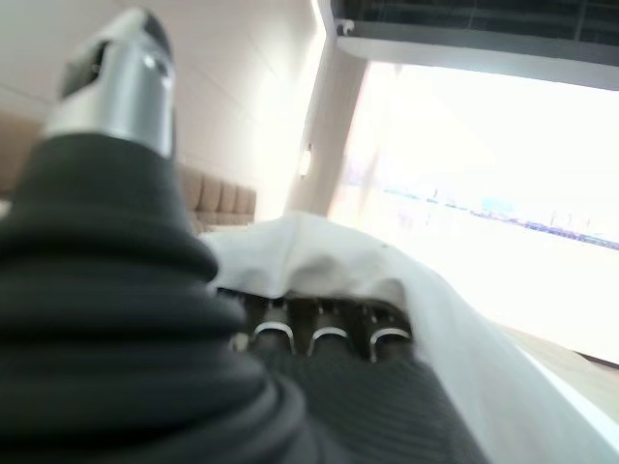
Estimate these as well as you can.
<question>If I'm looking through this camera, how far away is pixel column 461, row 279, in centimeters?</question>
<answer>Pixel column 461, row 279 sits about 295.6 cm away.</answer>
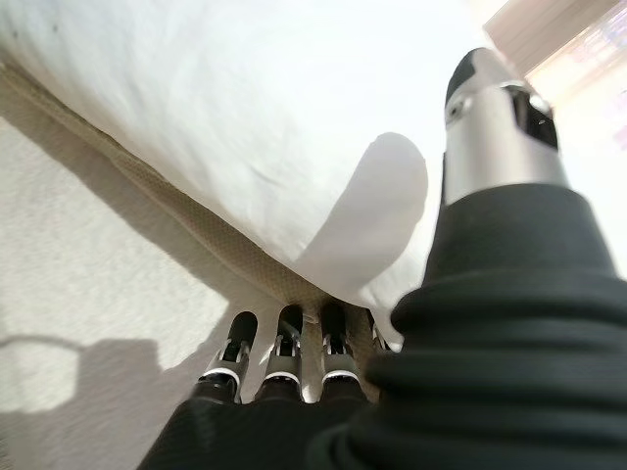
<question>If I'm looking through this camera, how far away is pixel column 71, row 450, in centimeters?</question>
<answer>Pixel column 71, row 450 sits about 13.9 cm away.</answer>
